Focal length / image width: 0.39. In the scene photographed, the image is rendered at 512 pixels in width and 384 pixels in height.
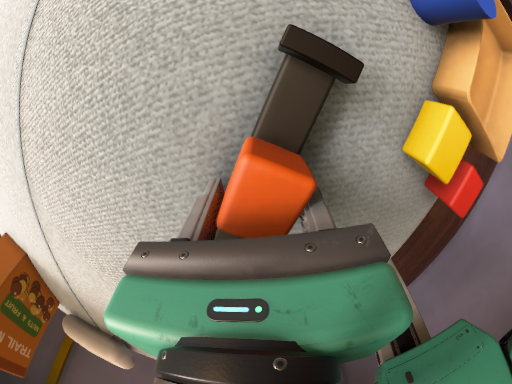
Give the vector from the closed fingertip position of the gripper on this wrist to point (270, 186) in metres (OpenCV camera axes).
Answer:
(0.006, 0.004, -0.065)

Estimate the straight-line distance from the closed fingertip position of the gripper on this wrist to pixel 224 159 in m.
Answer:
0.04

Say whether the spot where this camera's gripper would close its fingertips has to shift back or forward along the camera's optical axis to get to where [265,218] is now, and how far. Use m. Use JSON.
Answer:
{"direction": "back", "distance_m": 0.055}

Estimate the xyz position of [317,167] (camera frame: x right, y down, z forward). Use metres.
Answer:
(0.054, -0.021, 0.166)

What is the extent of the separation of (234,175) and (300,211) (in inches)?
1.62

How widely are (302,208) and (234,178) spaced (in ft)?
0.13

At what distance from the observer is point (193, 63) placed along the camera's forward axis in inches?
4.95

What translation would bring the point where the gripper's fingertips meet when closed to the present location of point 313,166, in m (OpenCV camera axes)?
(0.048, -0.015, 0.001)

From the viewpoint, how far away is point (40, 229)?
0.755 ft

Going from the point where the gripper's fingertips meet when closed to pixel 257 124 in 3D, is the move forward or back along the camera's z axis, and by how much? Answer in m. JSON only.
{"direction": "back", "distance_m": 0.034}

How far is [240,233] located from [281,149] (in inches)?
2.35

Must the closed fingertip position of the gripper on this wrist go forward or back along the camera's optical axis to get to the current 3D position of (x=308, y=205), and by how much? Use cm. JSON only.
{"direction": "back", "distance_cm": 5.1}

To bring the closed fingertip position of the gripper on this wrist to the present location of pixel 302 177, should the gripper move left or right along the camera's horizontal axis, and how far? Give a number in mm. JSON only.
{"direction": "right", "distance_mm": 22}

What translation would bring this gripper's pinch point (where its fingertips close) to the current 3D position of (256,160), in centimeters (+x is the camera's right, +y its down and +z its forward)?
(-0.1, -0.9, -7.0)

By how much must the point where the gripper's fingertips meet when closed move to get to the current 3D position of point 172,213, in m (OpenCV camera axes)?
(-0.089, 0.029, 0.029)

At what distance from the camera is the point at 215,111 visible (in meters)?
0.14

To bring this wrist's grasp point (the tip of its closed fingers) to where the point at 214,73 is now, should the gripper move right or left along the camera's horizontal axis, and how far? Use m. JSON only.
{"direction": "left", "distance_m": 0.033}

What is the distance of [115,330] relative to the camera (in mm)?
46

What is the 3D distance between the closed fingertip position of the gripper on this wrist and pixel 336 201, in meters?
0.08

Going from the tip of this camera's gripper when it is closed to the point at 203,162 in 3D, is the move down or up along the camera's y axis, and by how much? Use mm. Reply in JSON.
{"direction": "up", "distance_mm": 19}
